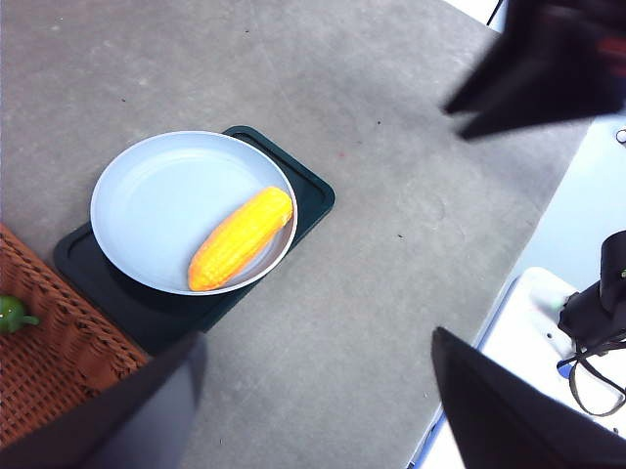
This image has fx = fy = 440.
### Which sideways direction, left or right, would bring the gripper nearer to the green pepper near column 14, row 318 as the camera sees it? Format: JSON
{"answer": "left"}

### If the robot grabbed at the view's centre and missed the basket near column 60, row 362, which way should the next attempt move, right or left? Format: JSON
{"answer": "left"}

### If the camera image were accidentally flipped horizontally twice, which side of the gripper would the green pepper near column 14, row 318 be on, right or left? Format: JSON
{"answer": "left"}

